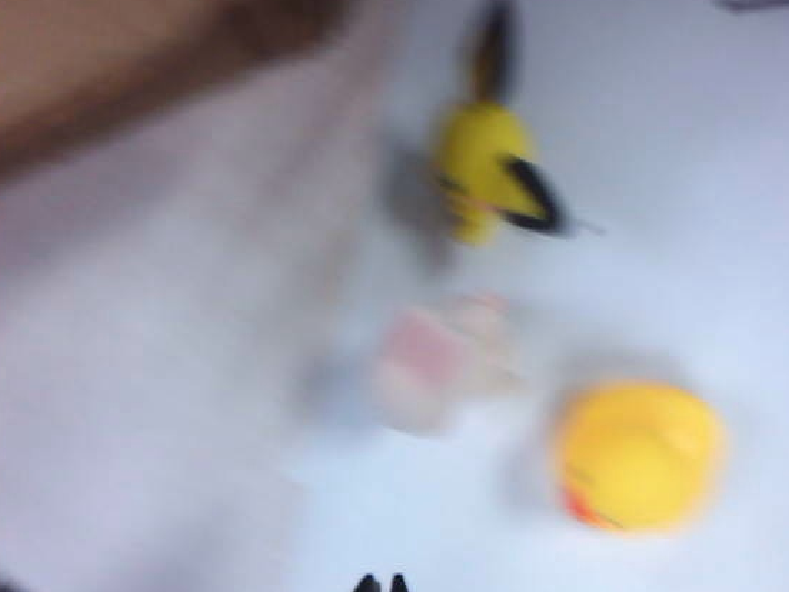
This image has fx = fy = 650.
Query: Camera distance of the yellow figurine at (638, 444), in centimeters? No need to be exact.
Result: Looks like 17cm.
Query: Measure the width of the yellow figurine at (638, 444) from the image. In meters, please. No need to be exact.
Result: 0.04m or so.
